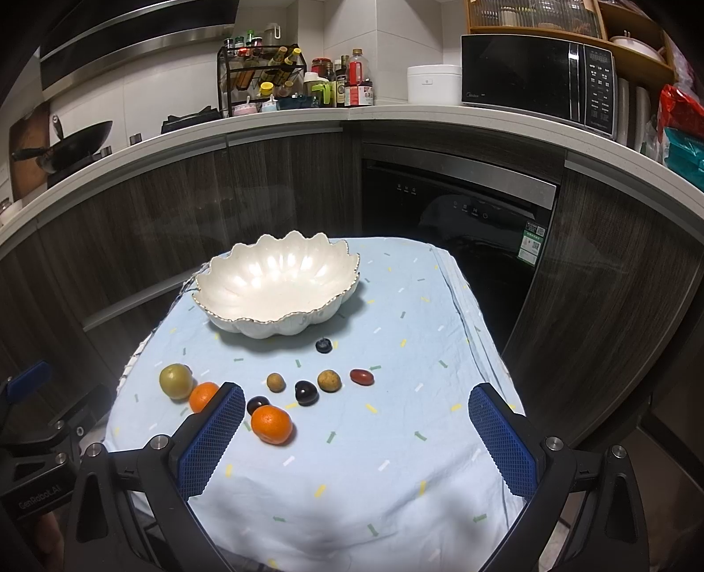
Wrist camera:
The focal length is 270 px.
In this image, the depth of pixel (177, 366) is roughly 290 millimeters.
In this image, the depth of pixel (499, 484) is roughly 185 millimeters.
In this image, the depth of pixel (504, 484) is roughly 184 millimeters.
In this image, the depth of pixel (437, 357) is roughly 348 millimeters.
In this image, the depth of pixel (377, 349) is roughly 371 millimeters.
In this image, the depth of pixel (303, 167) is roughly 755 millimeters.
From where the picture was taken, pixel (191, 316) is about 437 millimeters away.
